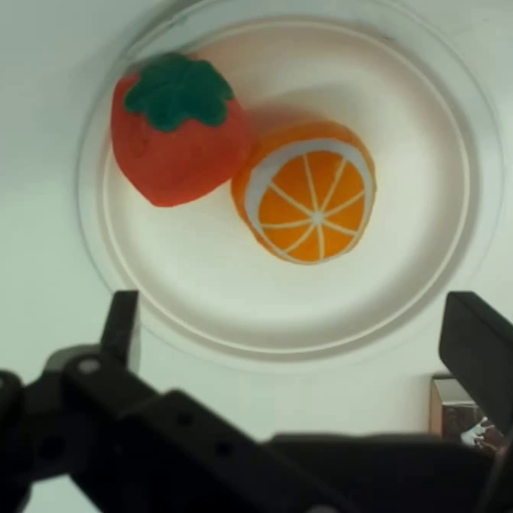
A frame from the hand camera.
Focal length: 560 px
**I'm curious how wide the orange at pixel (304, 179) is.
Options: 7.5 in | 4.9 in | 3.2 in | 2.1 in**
2.1 in

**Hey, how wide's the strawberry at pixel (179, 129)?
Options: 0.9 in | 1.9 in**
1.9 in

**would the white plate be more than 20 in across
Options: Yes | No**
No

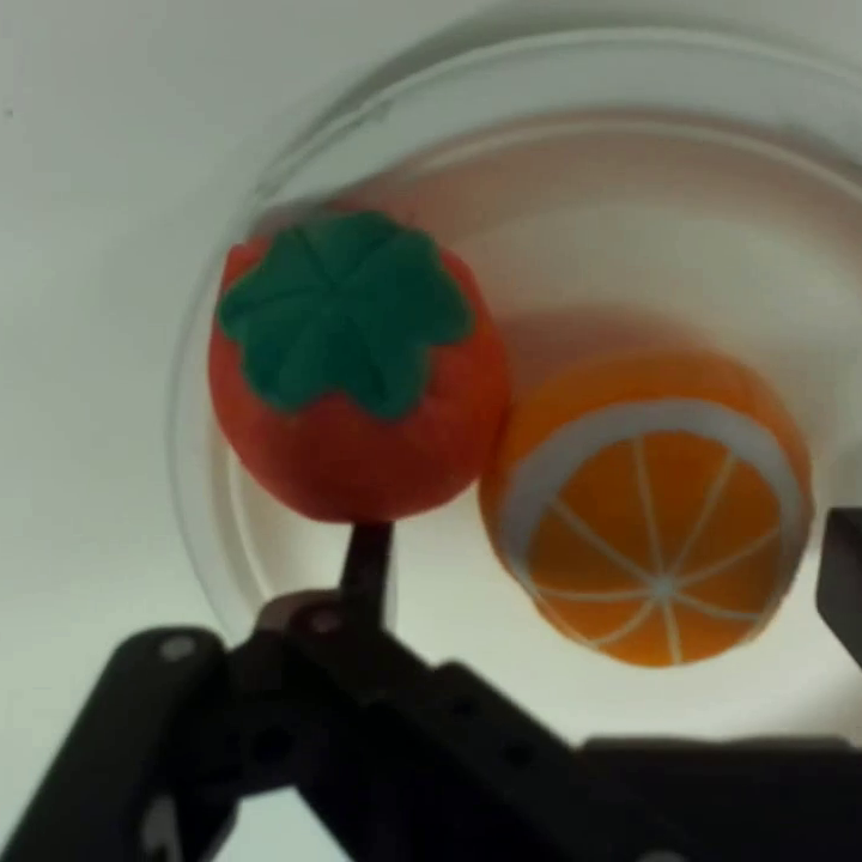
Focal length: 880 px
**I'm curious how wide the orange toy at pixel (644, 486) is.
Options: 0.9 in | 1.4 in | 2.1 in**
2.1 in

